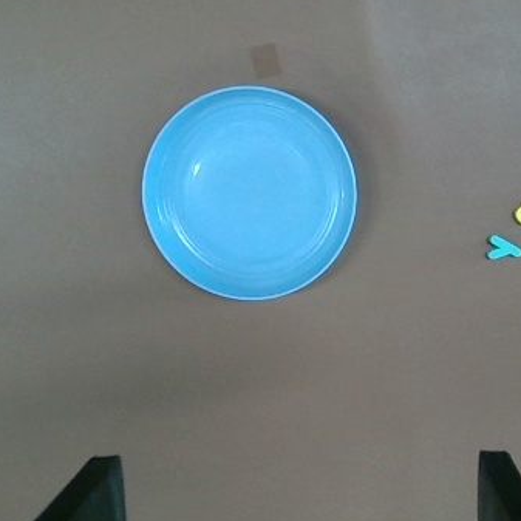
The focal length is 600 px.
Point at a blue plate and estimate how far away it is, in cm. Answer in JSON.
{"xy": [249, 195], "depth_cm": 57.2}
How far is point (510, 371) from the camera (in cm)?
61.0
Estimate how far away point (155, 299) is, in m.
0.590
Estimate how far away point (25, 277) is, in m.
0.584
